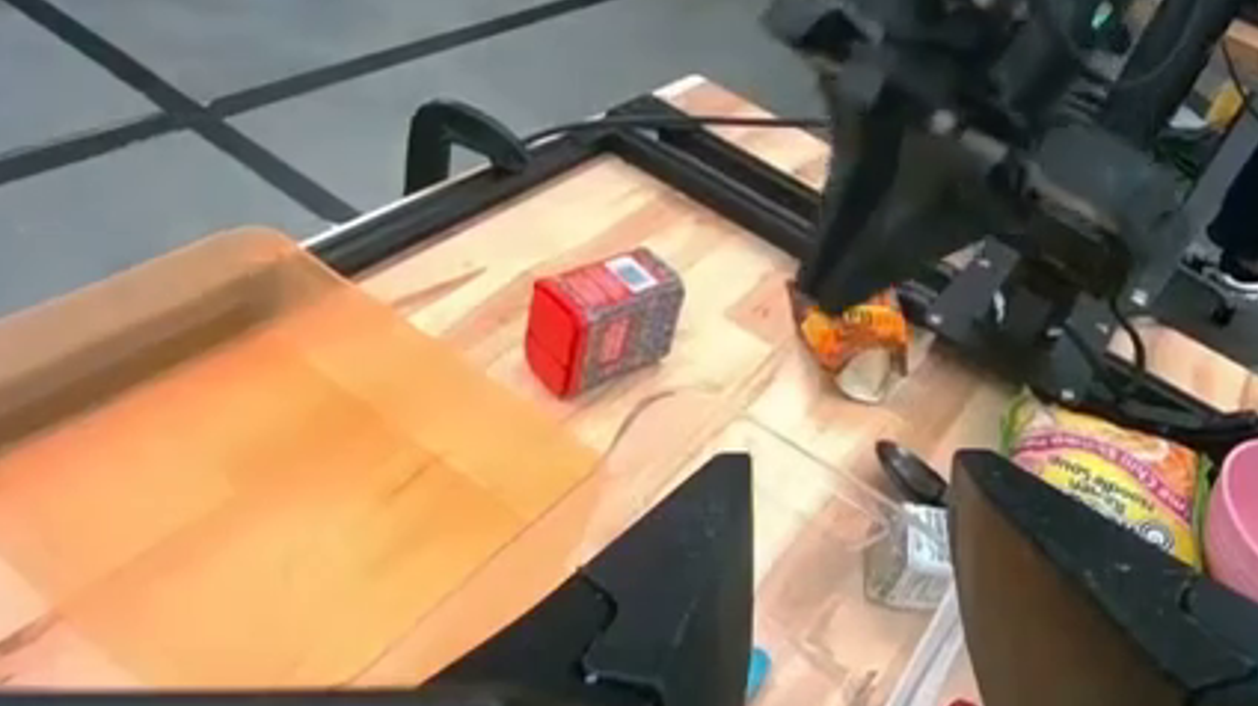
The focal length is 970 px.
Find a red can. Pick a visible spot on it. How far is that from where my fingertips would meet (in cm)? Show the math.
Where the fingertips would meet: at (866, 494), depth: about 11.0 cm
Red can: at (603, 312), depth: about 55.1 cm
Forward = object depth - fingertip depth = 55.1 - 11.0 = 44.1 cm
Right of the fingertips: about -10.9 cm
Down from the fingertips: about -2.7 cm
Distance = sqrt(forward^2 + right^2 + down^2) = sqrt(44.1^2 + (-10.9)^2 + (-2.7)^2) = 45.5 cm
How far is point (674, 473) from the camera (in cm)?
55.9
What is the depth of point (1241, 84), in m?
1.734
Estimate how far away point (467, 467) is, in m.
0.514
